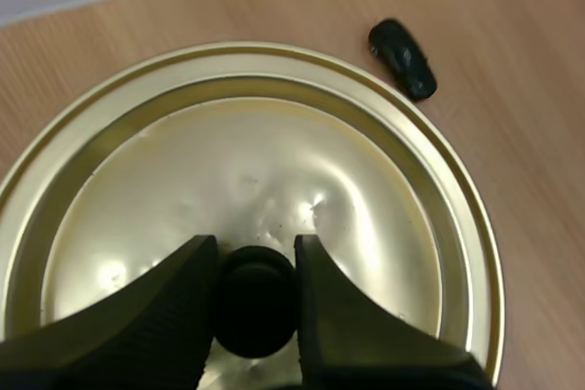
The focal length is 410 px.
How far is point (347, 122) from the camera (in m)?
0.15
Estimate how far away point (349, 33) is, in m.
0.32
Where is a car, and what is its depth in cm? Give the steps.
Position in the image: (402, 58)
Opposite edges: (377, 24), (429, 96)
Span in the image = sqrt((429 - 377)^2 + (96 - 24)^2) = 89 px
True span ≈ 6.7 cm
Distance = focal length * true span / span in the image = 410 * 6.7 / 89 = 30.9 cm
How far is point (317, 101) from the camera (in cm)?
15.3
